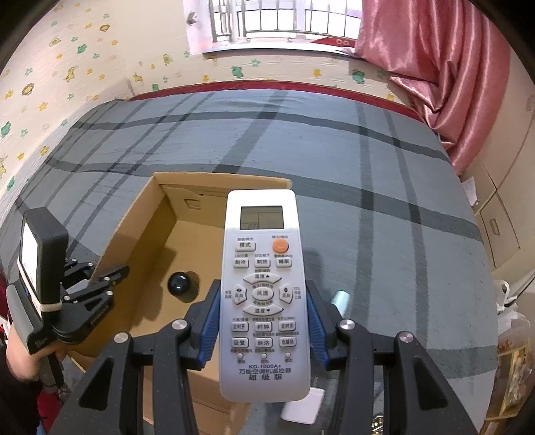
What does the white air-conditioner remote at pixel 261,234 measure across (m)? Close to 0.045 m.
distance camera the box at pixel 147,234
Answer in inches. 11.1 in or so.
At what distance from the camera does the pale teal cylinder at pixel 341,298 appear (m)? That's 0.258 m.
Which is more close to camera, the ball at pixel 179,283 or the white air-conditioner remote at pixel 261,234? It looks like the white air-conditioner remote is nearer.
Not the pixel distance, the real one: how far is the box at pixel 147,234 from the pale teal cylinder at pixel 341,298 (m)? approx 0.299 m
